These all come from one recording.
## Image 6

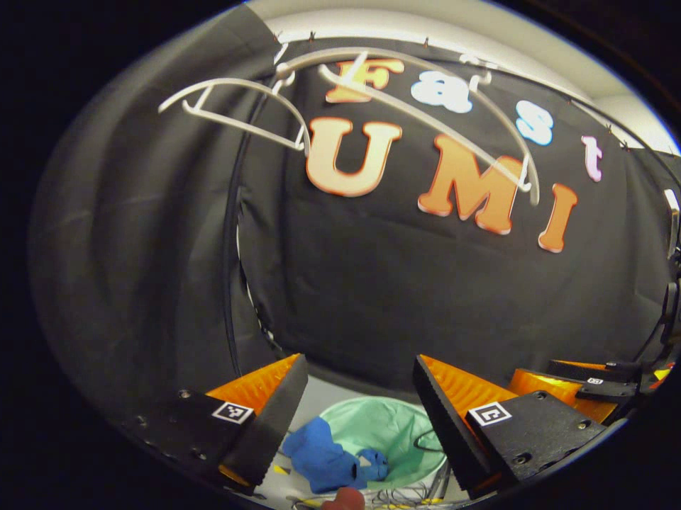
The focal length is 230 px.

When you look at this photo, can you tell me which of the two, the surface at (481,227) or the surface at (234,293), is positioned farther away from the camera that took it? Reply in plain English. Depth comparison of the surface at (481,227) and the surface at (234,293): the farther is the surface at (234,293).
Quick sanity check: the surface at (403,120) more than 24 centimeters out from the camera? Yes
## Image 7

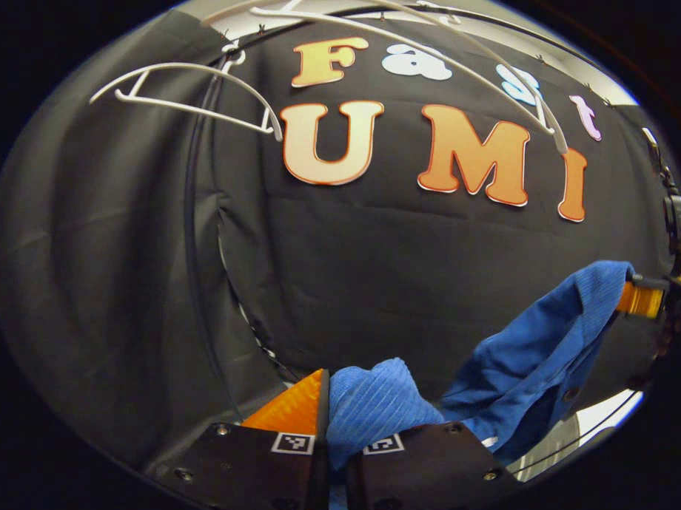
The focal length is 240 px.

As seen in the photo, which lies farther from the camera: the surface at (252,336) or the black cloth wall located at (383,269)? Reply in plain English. In this photo, of the surface at (252,336) and the black cloth wall located at (383,269), the more distant one is the surface at (252,336).
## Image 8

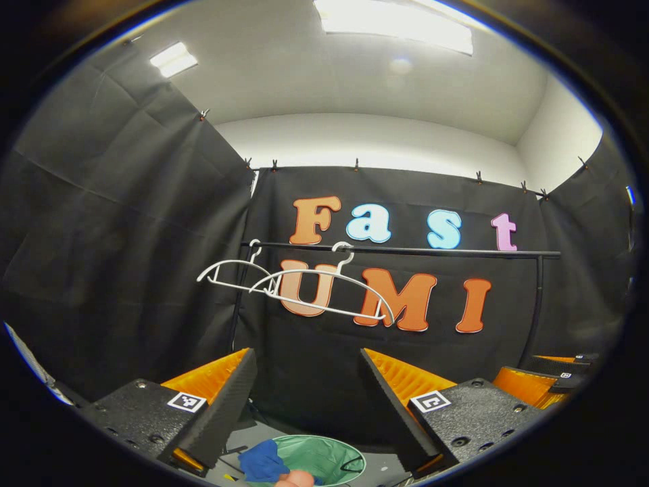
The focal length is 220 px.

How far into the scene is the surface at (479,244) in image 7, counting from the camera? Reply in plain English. Looking through the camera, the surface at (479,244) in image 7 is about 60.0 centimeters away.
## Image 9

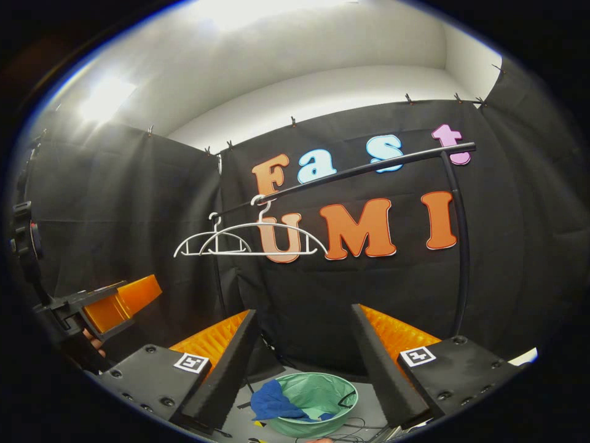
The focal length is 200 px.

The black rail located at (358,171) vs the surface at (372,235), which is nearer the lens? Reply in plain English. Of the black rail located at (358,171) and the surface at (372,235), the one in front from the camera's view is the black rail located at (358,171).
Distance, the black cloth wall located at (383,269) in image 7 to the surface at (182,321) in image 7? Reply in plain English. The straight-line distance between the black cloth wall located at (383,269) in image 7 and the surface at (182,321) in image 7 is 66.3 centimeters.
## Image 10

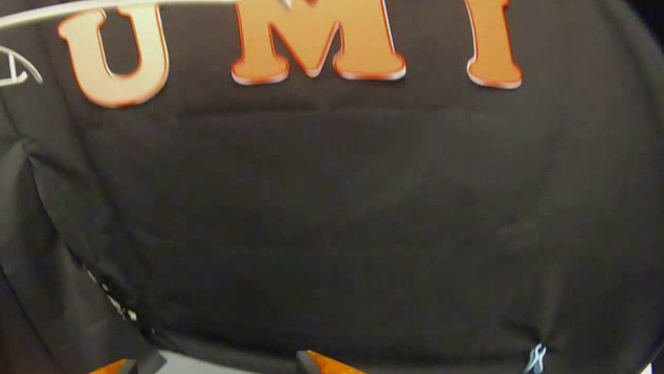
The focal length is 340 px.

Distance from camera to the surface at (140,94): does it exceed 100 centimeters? No
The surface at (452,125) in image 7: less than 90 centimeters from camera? Yes
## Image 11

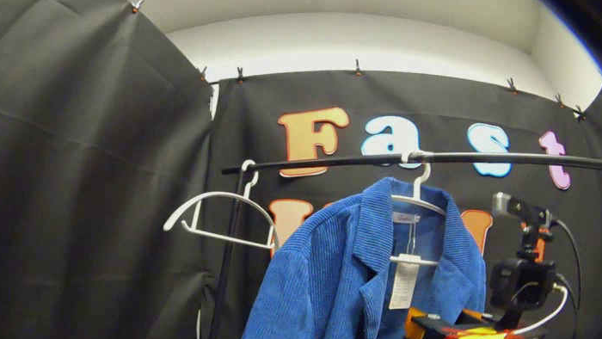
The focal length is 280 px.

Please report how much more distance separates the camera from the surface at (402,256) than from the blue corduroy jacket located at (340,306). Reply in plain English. The surface at (402,256) is farther from the camera than the blue corduroy jacket located at (340,306) by 9.2 centimeters.
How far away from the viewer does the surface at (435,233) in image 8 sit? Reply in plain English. The distance between the lens and the surface at (435,233) in image 8 is 95.3 centimeters.
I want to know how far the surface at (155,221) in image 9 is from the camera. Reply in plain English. Relative to the camera, the surface at (155,221) in image 9 sits at a depth of 83.4 centimeters.
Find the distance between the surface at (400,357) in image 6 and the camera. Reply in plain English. The surface at (400,357) in image 6 lies at roughly 85.1 centimeters from the camera.
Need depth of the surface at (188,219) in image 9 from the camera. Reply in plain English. The range from the camera to the surface at (188,219) in image 9 is 103.3 centimeters.
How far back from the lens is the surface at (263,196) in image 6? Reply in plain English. The photo places the surface at (263,196) in image 6 at a depth of 79.4 centimeters.
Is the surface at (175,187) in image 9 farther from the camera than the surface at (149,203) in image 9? Yes
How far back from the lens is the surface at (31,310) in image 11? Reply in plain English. The surface at (31,310) in image 11 appears at a camera distance of 28.8 centimeters.
